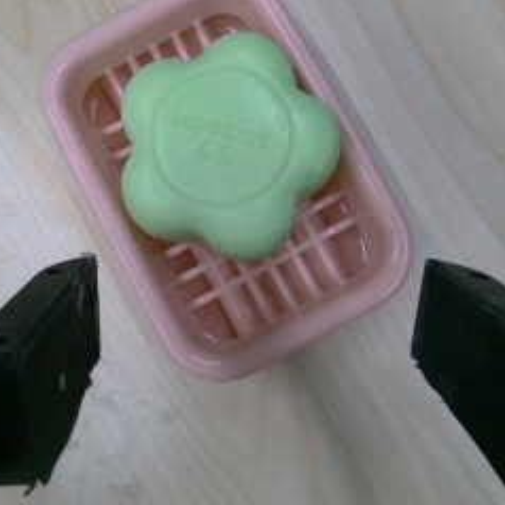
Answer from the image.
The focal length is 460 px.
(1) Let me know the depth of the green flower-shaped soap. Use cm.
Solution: 12.3
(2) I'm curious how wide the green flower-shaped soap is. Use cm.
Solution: 5.8
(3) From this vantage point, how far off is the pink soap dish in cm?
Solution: 15.2
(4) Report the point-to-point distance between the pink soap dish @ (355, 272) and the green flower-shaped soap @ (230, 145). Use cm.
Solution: 6.2
